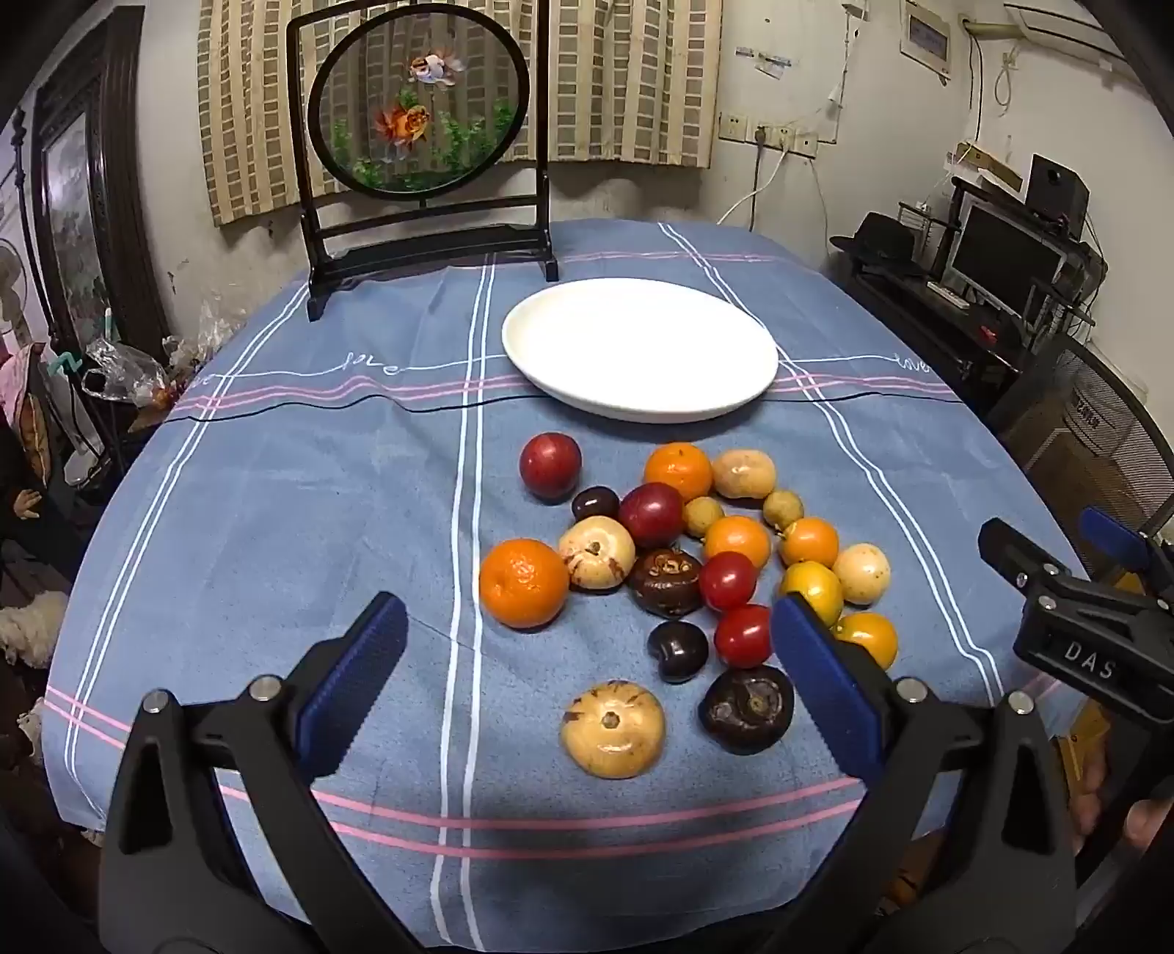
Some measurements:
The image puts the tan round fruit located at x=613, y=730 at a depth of 165 mm.
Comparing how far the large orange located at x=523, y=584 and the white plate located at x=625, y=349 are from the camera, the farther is the white plate.
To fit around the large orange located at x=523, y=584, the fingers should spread 45 mm.
